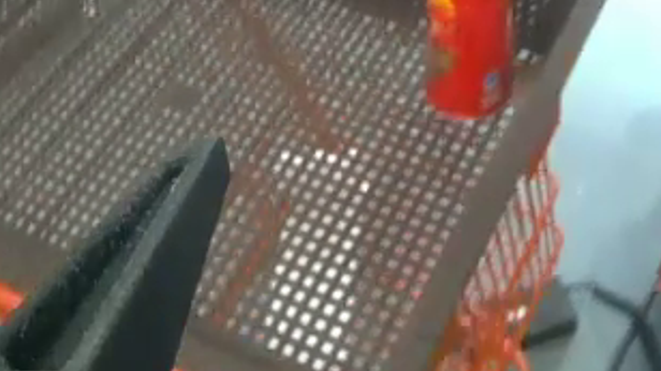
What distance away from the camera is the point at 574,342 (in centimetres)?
101.6

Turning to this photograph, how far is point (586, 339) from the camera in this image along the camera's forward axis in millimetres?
1011

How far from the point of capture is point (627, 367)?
911mm

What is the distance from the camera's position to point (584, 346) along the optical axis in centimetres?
100.6

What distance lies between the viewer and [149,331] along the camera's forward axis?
100 mm

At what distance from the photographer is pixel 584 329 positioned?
1020mm

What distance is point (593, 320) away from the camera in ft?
3.361

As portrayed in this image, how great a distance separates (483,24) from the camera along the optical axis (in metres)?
0.387

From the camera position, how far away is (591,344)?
1.005 m
